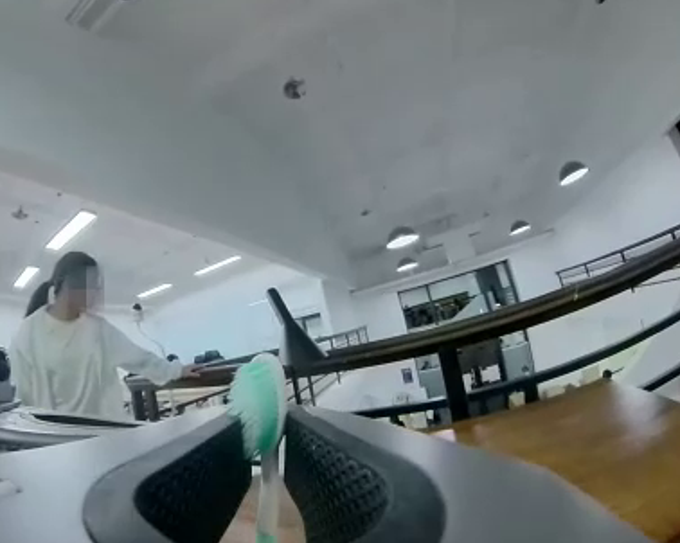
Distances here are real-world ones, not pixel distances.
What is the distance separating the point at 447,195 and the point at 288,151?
3.83 m

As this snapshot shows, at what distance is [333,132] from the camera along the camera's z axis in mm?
3291

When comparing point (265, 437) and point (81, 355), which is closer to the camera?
point (265, 437)

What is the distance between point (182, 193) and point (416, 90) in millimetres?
2930

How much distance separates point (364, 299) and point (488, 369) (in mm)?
3698

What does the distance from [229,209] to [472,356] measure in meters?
6.87

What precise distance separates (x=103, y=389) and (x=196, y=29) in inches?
101.91

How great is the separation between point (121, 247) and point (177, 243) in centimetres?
103.7

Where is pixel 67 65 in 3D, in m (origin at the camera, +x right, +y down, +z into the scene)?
(-1.644, -1.366, 0.911)

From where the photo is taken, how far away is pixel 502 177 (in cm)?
559.8

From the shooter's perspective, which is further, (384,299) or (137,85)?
(384,299)

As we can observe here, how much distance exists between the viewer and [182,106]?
1941 mm

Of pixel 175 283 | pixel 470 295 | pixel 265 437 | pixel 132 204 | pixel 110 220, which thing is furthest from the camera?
pixel 470 295

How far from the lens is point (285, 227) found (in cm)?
363.2

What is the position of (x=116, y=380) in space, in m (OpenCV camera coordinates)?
(-0.887, 0.465, 0.825)

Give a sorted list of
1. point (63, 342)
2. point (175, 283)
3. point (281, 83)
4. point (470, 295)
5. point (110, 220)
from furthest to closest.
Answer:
point (470, 295) → point (175, 283) → point (110, 220) → point (281, 83) → point (63, 342)

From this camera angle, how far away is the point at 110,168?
1301mm

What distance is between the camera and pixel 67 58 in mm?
899

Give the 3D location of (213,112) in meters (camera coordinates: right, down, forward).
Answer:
(-1.235, -1.669, 2.342)

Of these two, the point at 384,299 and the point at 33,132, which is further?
the point at 384,299

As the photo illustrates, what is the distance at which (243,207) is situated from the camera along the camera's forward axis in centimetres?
275.2

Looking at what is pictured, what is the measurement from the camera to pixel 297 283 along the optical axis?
5.74 meters

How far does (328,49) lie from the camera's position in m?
2.18
